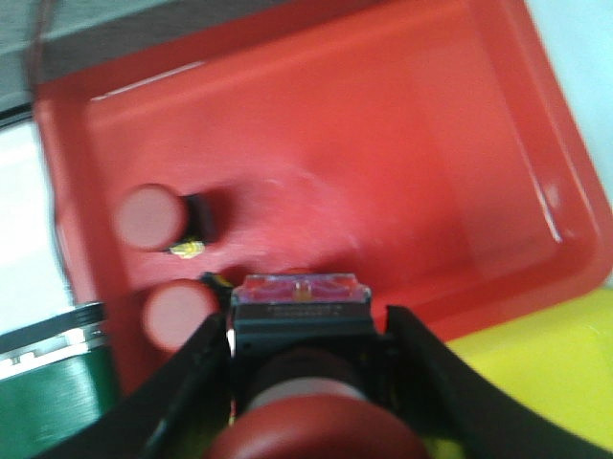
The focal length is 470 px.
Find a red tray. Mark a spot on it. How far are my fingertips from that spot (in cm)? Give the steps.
Where the fingertips would meet: at (315, 347), depth: about 11.7 cm
Red tray: at (393, 142), depth: about 32.7 cm
Forward = object depth - fingertip depth = 32.7 - 11.7 = 21.0 cm
Right of the fingertips: about 5.9 cm
Down from the fingertips: about -8.4 cm
Distance = sqrt(forward^2 + right^2 + down^2) = sqrt(21.0^2 + 5.9^2 + (-8.4)^2) = 23.4 cm
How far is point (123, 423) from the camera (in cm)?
7.1
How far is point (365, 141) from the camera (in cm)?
32.9
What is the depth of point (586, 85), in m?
0.323
